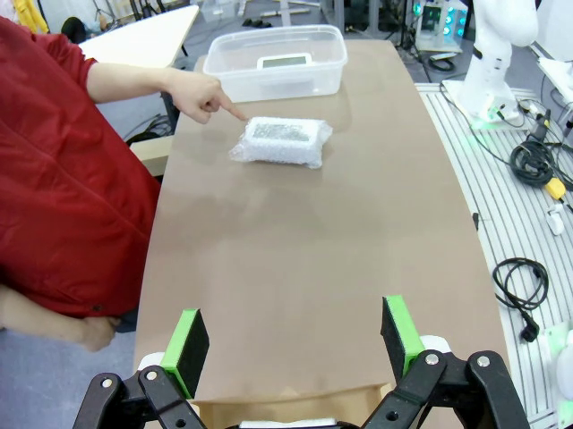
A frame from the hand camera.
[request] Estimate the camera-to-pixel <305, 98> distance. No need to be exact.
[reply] ~735 millimeters.
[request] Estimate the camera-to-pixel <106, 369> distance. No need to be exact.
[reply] ~1309 millimeters.
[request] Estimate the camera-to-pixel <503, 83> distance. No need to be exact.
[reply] ~746 millimeters.
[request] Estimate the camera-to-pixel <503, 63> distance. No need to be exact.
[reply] ~673 millimeters.
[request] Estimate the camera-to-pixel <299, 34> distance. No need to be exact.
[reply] ~764 millimeters.
